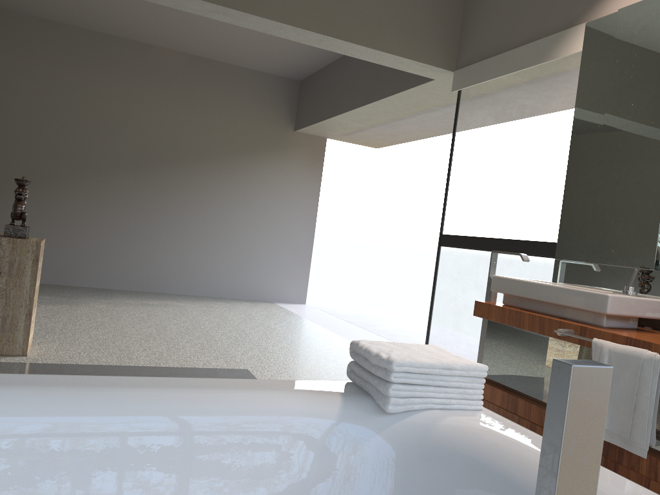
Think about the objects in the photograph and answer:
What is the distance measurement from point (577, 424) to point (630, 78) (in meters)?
3.04

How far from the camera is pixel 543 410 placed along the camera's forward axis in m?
2.54

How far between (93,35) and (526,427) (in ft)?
20.9

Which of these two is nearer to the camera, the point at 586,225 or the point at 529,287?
the point at 529,287

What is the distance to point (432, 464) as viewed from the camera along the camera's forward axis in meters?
1.44

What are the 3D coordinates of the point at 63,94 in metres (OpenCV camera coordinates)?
(-3.07, -1.70, 6.59)

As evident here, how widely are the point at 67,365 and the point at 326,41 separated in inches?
107

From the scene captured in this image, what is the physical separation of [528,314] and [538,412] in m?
0.44

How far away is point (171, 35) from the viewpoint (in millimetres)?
6477

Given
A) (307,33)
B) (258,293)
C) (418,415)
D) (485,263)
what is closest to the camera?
(418,415)

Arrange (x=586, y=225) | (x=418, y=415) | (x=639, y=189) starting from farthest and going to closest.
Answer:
(x=586, y=225), (x=639, y=189), (x=418, y=415)

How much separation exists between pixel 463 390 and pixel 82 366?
258 centimetres

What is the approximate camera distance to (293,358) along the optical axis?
4355mm

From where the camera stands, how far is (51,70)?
653 centimetres

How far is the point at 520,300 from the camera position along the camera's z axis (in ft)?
9.52

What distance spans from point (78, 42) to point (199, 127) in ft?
5.38

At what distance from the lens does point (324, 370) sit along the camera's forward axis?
4082mm

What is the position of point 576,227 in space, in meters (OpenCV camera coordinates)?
(1.33, -0.08, 3.08)

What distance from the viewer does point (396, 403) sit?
1.52 m

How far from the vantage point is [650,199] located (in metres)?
2.68

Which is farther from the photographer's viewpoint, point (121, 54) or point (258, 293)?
point (258, 293)

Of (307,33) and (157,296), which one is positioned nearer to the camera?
(307,33)

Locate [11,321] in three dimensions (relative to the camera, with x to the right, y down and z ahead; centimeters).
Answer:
(-189, 47, 339)
